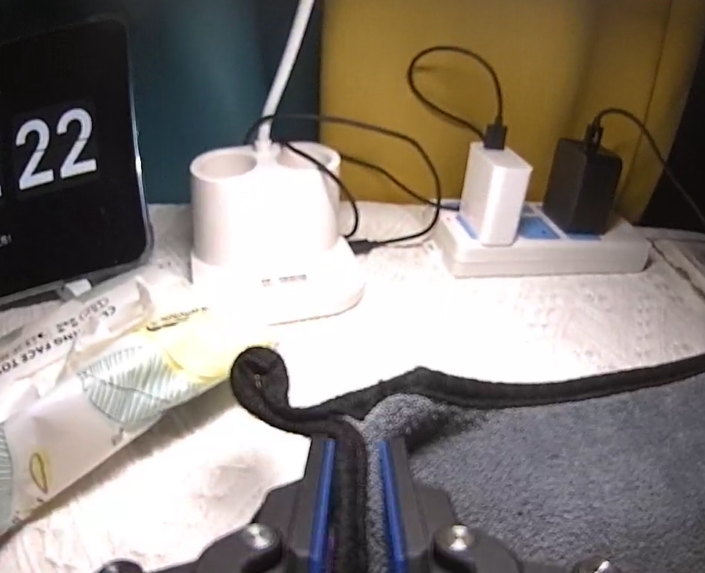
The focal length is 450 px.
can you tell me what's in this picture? a gripper is at the black edge of a grey cloth on a white surface, with a digital clock display, a patterned soft packet, a white lamp-like base and a power strip with chargers behind it.
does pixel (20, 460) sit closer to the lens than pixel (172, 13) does yep
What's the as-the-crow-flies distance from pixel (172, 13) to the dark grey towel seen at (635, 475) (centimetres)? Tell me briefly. Around 35.0 centimetres, point to point.
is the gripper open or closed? it's slightly open, with the cloth's black edge between its jaws.
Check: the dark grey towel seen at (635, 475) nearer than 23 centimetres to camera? yep
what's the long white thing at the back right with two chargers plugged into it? a power strip
